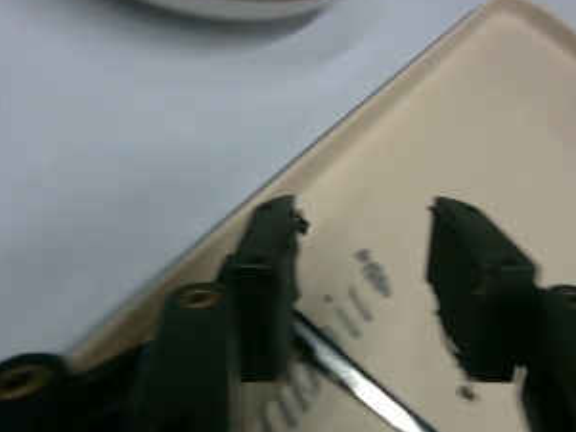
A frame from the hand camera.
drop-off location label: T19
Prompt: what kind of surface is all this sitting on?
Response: it's on a plain, pale white or bluish-grey surface.

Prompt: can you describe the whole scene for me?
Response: two black gripper jaws reach in from the bottom, open above a beige tray with grey lettering printed on it. a shiny, narrow metal piece lies on the tray near the left jaw. the tray rests on a pale surface, and the edge of something white and rounded peeks in at the top.

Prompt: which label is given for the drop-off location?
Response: the drop-off location is labelled T19.

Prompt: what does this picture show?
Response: a close-up from a gripper with two dark jaws over a beige tray, with a thin shiny metal object lying on it.

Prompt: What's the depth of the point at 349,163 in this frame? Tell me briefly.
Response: In camera coordinates, the point at 349,163 has a depth of 17.4 cm.

